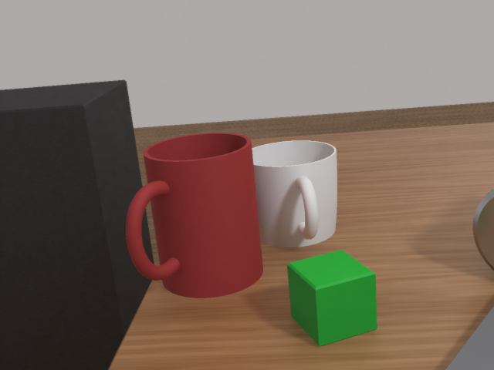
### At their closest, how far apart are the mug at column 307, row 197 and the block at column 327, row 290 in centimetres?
6.1

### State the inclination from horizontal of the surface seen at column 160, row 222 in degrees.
90

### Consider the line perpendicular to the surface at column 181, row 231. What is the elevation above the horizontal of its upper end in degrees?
0

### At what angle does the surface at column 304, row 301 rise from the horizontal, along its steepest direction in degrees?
90

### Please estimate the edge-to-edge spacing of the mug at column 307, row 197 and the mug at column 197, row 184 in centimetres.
1.9

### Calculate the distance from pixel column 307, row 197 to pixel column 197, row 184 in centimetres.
8.9

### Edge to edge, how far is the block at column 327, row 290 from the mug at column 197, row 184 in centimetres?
5.3

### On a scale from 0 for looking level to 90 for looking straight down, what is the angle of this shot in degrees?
18

